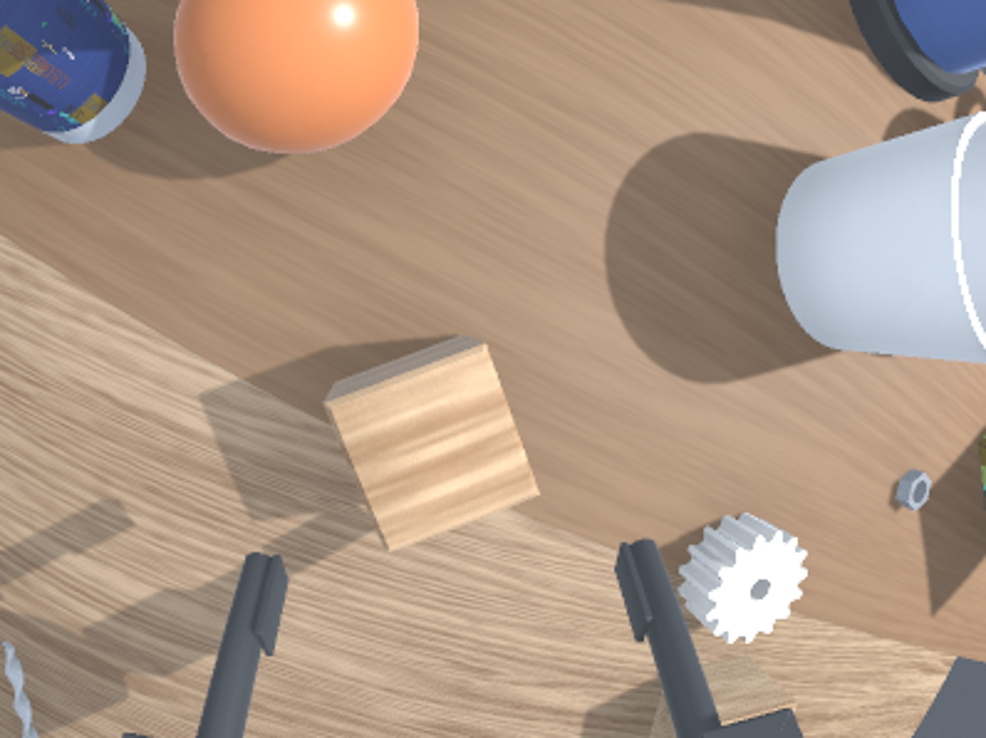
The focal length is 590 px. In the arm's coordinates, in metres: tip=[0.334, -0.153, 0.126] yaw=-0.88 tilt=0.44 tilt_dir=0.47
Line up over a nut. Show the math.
Nut: pixel (912, 494)
Where the gripper would land: (428, 486)
Offset right in the picture ≈ 0.214 m
Offset up in the picture ≈ -0.035 m
Picture right, in the arm's axes = (cos(yaw), sin(yaw)) = (cos(-0.88), sin(-0.88)) = (0.637, -0.771)
Picture up, in the arm's axes = (-sin(yaw), cos(yaw)) = (0.771, 0.637)
Move = offset right × picture right + offset up × picture up = 0.214 × (0.637, -0.771) + (-0.035) × (0.771, 0.637) = (0.109, -0.187) m
Target = tip + move = (0.334, -0.153) + (0.109, -0.187) = (0.443, -0.340) m
Distance to move = √(0.109² + (-0.187)²) = 0.216 m
Lined up to begin with (within 0.02 m)? 0.216 ≥ 0.02, so no
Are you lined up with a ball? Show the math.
Ball: pixel (296, 33)
Where the gripper would land: (428, 486)
Offset right in the picture ≈ -0.030 m
Offset up in the picture ≈ 0.119 m
Picture right, in the arm's axes = (cos(yaw), sin(yaw)) = (cos(-0.88), sin(-0.88)) = (0.637, -0.771)
Picture up, in the arm's axes = (-sin(yaw), cos(yaw)) = (0.771, 0.637)
Move = offset right × picture right + offset up × picture up = -0.030 × (0.637, -0.771) + 0.119 × (0.771, 0.637) = (0.073, 0.099) m
Target = tip + move = (0.334, -0.153) + (0.073, 0.099) = (0.407, -0.054) m
Distance to move = √(0.073² + 0.099²) = 0.123 m
Lined up (within 0.02 m)? 0.123 ≥ 0.02, so no
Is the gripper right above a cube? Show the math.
Cube: pixel (429, 442)
Where the gripper would land: (428, 486)
Offset right in the picture ≈ -0.002 m
Offset up in the picture ≈ 0.025 m
Picture right, in the arm's axes = (cos(yaw), sin(yaw)) = (cos(-0.88), sin(-0.88)) = (0.637, -0.771)
Picture up, in the arm's axes = (-sin(yaw), cos(yaw)) = (0.771, 0.637)
Move = offset right × picture right + offset up × picture up = -0.002 × (0.637, -0.771) + 0.025 × (0.771, 0.637) = (0.018, 0.017) m
Target = tip + move = (0.334, -0.153) + (0.018, 0.017) = (0.352, -0.136) m
Distance to move = √(0.018² + 0.017²) = 0.025 m
Lined up (within 0.02 m)? 0.025 ≥ 0.02, so no
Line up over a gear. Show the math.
Gear: pixel (734, 570)
Where the gripper would land: (428, 486)
Offset right in the picture ≈ 0.100 m
Offset up in the picture ≈ -0.036 m
Picture right, in the arm's axes = (cos(yaw), sin(yaw)) = (cos(-0.88), sin(-0.88)) = (0.637, -0.771)
Picture up, in the arm's axes = (-sin(yaw), cos(yaw)) = (0.771, 0.637)
Move = offset right × picture right + offset up × picture up = 0.100 × (0.637, -0.771) + (-0.036) × (0.771, 0.637) = (0.036, -0.100) m
Target = tip + move = (0.334, -0.153) + (0.036, -0.100) = (0.370, -0.253) m
Distance to move = √(0.036² + (-0.100)²) = 0.106 m
Lined up to begin with (within 0.02 m)? 0.106 ≥ 0.02, so no
